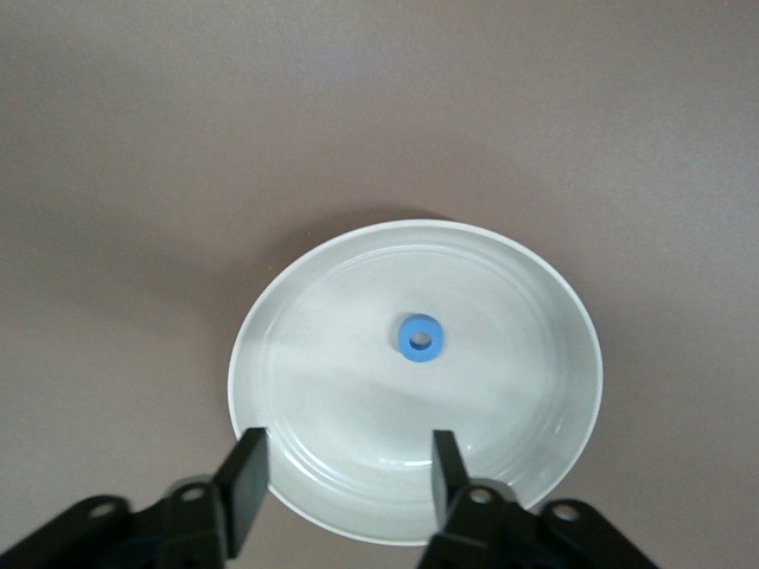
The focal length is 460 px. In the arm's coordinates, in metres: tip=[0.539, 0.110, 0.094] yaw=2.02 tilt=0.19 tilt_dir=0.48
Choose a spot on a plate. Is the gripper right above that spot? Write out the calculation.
Plate: at (323, 373)
Spot straight below the gripper: (359, 344)
Offset right in the picture ≈ -0.022 m
Offset up in the picture ≈ -0.018 m
Picture right, in the arm's axes = (cos(yaw), sin(yaw)) = (cos(2.02), sin(2.02)) = (-0.434, 0.901)
Picture up, in the arm's axes = (-sin(yaw), cos(yaw)) = (-0.901, -0.434)
Move = offset right × picture right + offset up × picture up = -0.022 × (-0.434, 0.901) + (-0.018) × (-0.901, -0.434) = (0.026, -0.012) m
Goal = tip + move = (0.539, 0.110) + (0.026, -0.012) = (0.565, 0.098) m
Length of the move = √(0.026² + (-0.012)²) = 0.029 m
Lined up (within 0.02 m)? 0.029 ≥ 0.02, so no
